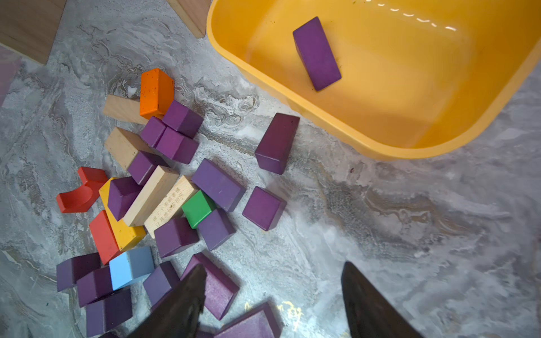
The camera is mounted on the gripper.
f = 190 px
Which has less clearance from the photo's bottom edge, the flat purple bar located at (217, 288) or the upright purple bar located at (276, 143)?
1) the flat purple bar
2) the upright purple bar
1) the flat purple bar
Were the flat purple bar located at (217, 288) dragged directly toward the gripper, would it drift right or left in this view?
1) left
2) right
2) right
Scanning the photo from top to bottom, which of the lone purple cube located at (263, 207) or the upright purple bar located at (276, 143) would you reach first?
1) the upright purple bar
2) the lone purple cube
1) the upright purple bar
